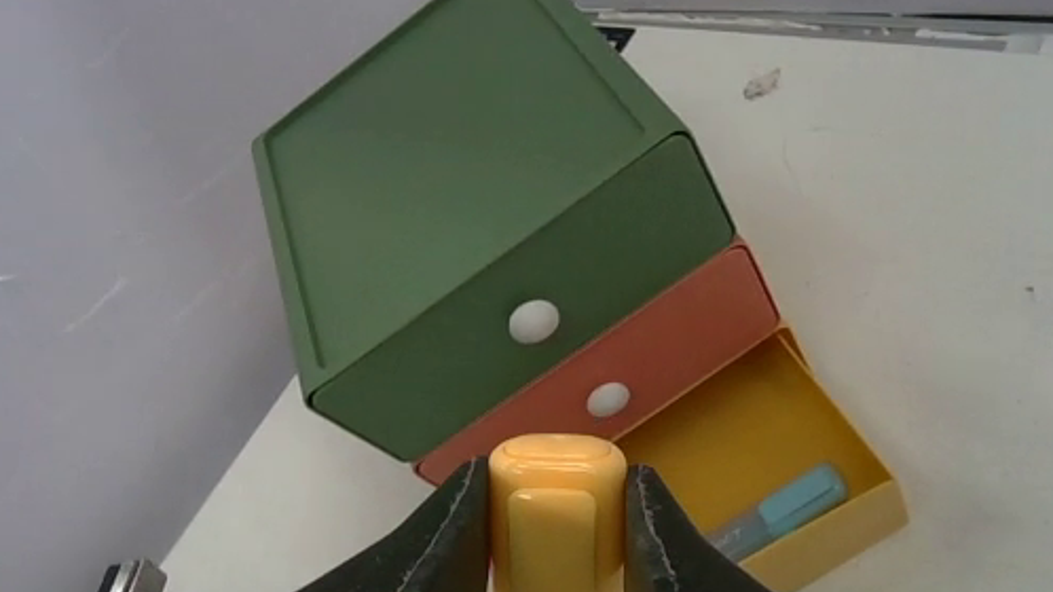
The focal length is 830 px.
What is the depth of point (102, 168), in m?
0.589
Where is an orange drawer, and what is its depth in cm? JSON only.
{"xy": [717, 309], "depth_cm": 38.9}
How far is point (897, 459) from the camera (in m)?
0.440
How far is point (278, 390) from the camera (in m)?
0.751
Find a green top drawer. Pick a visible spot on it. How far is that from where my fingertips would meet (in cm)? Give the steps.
Where the fingertips would meet: at (559, 488), depth: about 14.9 cm
Green top drawer: at (489, 165), depth: about 35.7 cm
Forward = object depth - fingertip depth = 35.7 - 14.9 = 20.8 cm
Right of the fingertips: about -3.9 cm
Down from the fingertips: about -11.6 cm
Straight-line distance = sqrt(forward^2 + right^2 + down^2) = sqrt(20.8^2 + (-3.9)^2 + (-11.6)^2) = 24.1 cm
